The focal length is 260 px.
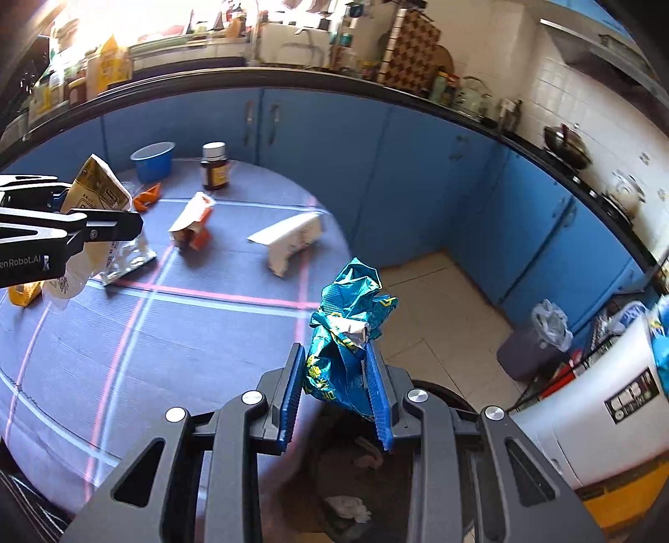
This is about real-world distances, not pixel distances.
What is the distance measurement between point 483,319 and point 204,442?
134.1 cm

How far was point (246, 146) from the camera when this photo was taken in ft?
1.731

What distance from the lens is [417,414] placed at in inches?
2.81

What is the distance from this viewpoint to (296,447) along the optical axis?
15.1 cm

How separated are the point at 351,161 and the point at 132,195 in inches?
23.35

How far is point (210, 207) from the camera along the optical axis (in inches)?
10.09

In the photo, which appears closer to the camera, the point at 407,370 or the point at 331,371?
the point at 331,371

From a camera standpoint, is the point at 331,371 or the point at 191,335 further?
the point at 191,335

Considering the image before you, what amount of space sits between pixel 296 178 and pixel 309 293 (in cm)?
52.1

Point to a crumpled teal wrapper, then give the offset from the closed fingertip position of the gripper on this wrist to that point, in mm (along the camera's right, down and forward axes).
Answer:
(347, 329), offset (5, -15, -10)

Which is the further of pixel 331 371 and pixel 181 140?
pixel 181 140

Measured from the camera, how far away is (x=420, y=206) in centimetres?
99.9

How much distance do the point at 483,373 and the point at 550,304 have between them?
1.401 feet

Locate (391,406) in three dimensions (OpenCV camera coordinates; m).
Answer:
(0.018, 0.039, 0.073)

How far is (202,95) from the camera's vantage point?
37.9 cm

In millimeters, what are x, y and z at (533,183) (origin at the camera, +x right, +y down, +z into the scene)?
(882, -444, 819)

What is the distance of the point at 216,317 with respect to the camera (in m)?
0.208

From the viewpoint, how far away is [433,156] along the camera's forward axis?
0.806m

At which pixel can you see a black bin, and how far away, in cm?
[358, 479], 35.4 cm

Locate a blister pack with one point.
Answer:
(125, 261)
